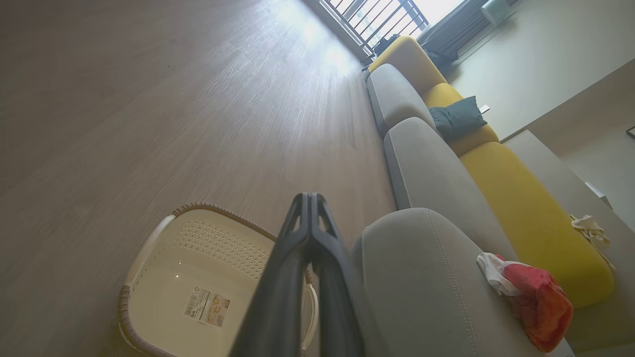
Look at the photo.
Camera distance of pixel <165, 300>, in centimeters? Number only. 42
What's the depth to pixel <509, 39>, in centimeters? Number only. 262
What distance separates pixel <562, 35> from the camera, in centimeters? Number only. 211
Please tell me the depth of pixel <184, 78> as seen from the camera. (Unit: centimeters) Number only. 80
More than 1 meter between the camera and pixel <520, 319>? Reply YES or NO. NO.
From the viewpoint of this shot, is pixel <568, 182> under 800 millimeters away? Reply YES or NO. NO.
